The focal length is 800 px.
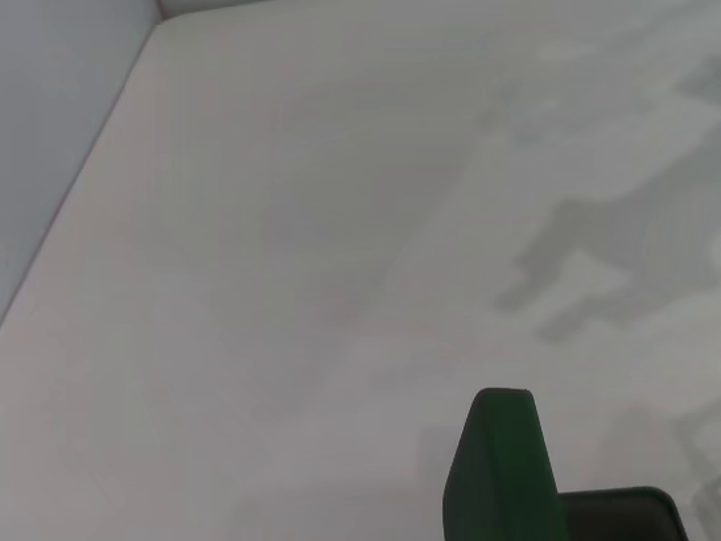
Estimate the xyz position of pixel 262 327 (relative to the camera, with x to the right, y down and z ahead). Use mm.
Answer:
(-50, 29, 412)

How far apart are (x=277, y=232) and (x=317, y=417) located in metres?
0.135

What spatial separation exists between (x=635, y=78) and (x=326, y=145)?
19.6 cm

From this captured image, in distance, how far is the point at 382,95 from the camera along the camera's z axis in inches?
21.34

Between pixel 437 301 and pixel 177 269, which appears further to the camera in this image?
pixel 177 269

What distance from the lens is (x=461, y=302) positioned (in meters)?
0.395

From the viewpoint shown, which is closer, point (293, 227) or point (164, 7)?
point (293, 227)

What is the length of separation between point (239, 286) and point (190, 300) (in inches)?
1.07

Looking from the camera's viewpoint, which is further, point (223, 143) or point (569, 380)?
point (223, 143)

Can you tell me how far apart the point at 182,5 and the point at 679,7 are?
0.400m

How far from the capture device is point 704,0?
1.784 feet

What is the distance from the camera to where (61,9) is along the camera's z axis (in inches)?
21.44

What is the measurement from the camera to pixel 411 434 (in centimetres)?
34.8

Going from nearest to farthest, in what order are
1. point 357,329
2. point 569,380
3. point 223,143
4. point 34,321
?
point 569,380 → point 357,329 → point 34,321 → point 223,143

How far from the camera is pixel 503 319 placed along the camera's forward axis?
0.382m

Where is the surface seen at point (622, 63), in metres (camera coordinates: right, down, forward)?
(0.166, -0.132, 0.511)

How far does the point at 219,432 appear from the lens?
1.219ft

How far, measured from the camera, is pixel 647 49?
51.6cm

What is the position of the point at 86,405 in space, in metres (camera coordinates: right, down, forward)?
(-0.134, 0.066, 0.399)

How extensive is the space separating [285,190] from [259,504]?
0.209 meters

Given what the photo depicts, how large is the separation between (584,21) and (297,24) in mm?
222

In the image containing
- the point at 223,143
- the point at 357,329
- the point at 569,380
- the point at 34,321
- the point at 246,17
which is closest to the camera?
the point at 569,380

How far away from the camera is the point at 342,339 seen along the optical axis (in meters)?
0.395
